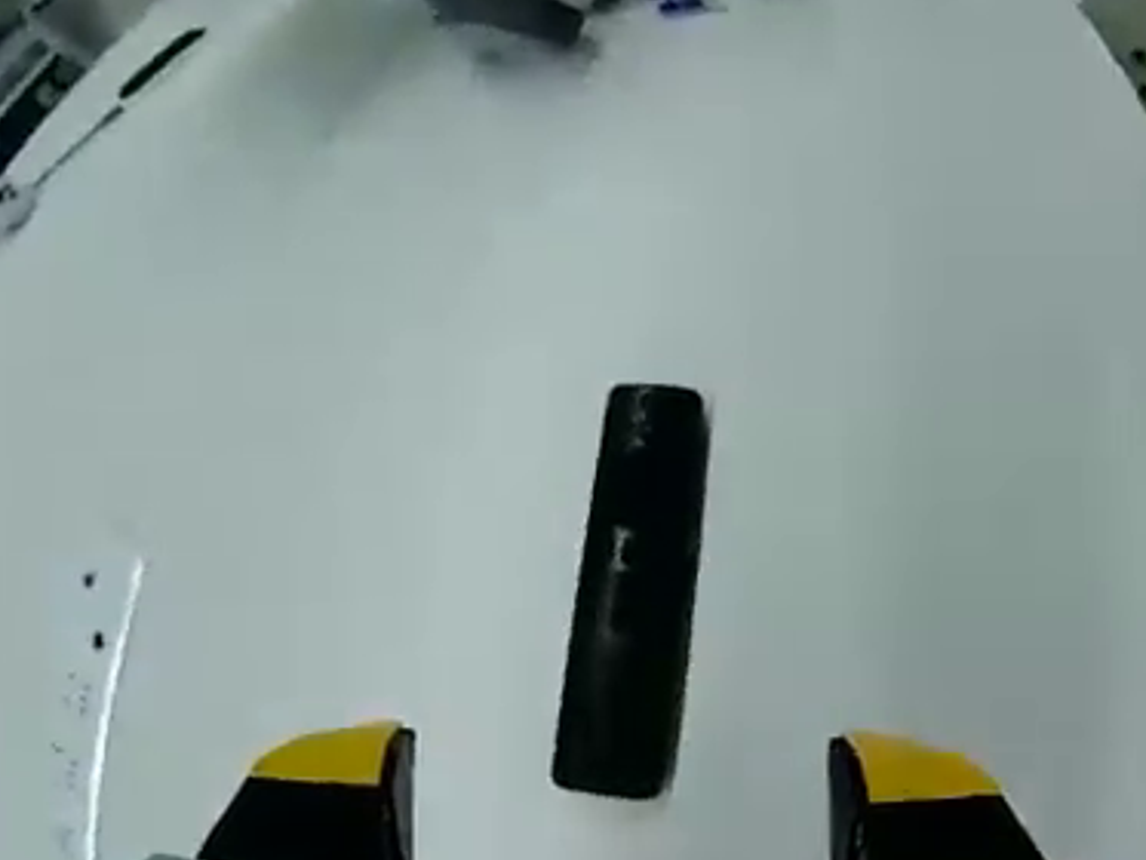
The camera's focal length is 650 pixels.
From this photo, how wide is the long black remote control near <619, 720>, in millimeters? Answer: About 41 mm
